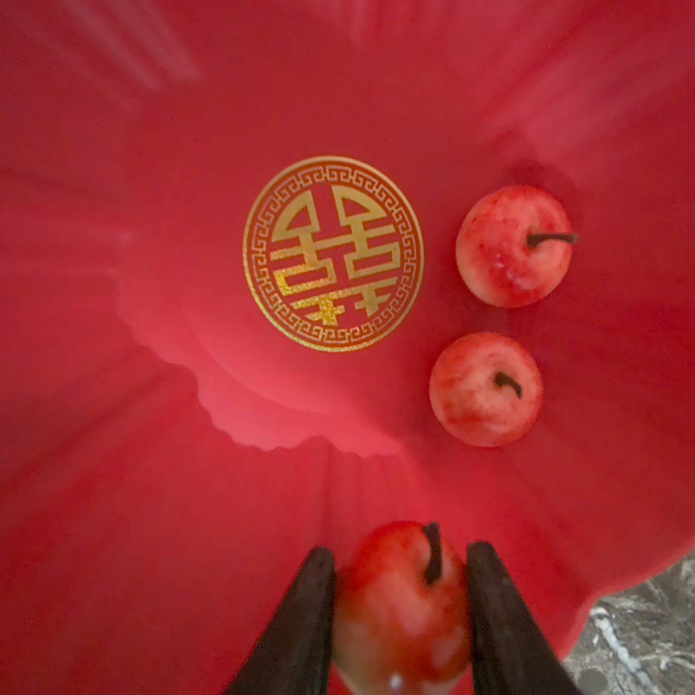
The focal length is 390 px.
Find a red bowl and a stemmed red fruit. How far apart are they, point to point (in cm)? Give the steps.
Red bowl: pixel (119, 425), depth: about 11.2 cm
Stemmed red fruit: pixel (516, 237), depth: about 11.1 cm
Offset across the image: about 12.5 cm
Depth offset = 11.2 - 11.1 = 0.1 cm
Total distance = sqrt(offset across the image^2 + depth offset^2) = sqrt(12.5^2 + 0.1^2) = 12.5 cm
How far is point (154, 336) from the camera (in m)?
0.123
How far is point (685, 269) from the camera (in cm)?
11.8
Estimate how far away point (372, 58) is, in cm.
12.5
